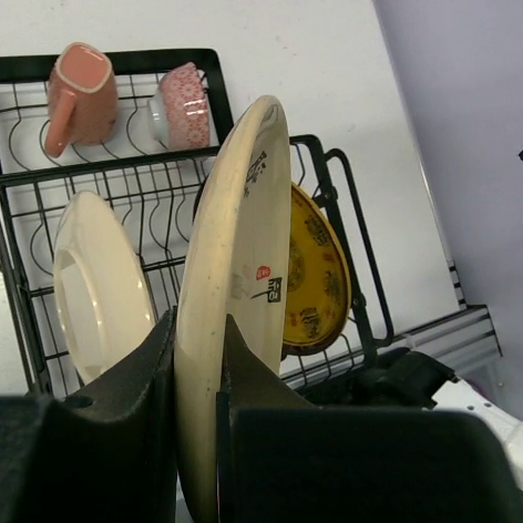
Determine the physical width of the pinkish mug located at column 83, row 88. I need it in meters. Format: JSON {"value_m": 0.073}
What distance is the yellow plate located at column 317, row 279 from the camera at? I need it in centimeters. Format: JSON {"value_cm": 29.5}
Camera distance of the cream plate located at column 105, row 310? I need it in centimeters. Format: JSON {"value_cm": 22.8}
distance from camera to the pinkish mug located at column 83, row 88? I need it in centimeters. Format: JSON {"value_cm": 43.1}
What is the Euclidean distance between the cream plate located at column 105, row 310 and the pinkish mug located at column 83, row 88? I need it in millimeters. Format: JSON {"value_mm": 296}
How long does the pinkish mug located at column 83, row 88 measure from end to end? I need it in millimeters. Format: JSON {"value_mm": 108}
